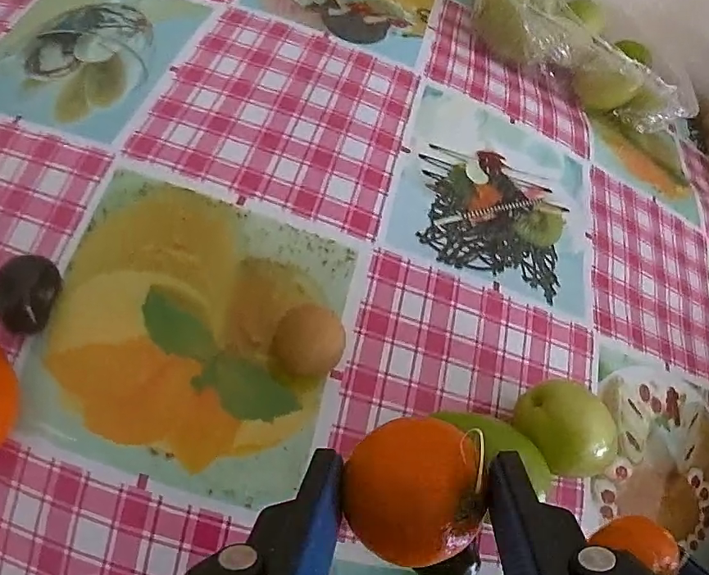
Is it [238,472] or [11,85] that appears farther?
[11,85]

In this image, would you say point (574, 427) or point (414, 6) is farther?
point (414, 6)

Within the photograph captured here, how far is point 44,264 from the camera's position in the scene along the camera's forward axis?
0.155 m

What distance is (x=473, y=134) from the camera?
272mm

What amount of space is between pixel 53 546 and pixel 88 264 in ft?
0.345

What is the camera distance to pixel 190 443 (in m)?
0.164

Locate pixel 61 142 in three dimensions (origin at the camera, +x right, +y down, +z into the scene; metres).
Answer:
(-0.134, -0.067, 0.194)

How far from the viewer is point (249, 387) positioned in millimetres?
179

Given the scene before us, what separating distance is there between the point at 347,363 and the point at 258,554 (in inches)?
4.80

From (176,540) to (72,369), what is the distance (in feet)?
0.231

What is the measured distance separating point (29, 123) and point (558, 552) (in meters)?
0.257

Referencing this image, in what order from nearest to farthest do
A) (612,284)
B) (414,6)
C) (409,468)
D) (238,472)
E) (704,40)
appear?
(409,468) → (238,472) → (612,284) → (414,6) → (704,40)

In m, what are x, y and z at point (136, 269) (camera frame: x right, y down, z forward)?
(-0.085, -0.008, 0.184)

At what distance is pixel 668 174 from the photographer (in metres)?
0.329

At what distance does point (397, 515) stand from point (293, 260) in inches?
5.00

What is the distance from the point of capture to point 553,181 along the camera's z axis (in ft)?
0.919

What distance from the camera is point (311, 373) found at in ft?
0.581

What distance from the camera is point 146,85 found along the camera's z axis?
8.68 inches

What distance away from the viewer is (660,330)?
26.1 cm

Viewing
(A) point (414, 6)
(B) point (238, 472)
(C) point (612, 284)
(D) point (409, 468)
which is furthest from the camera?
(A) point (414, 6)

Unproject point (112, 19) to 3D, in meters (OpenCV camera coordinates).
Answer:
(-0.140, -0.153, 0.232)

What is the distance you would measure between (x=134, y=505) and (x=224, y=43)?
0.227 m

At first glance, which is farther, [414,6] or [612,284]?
[414,6]
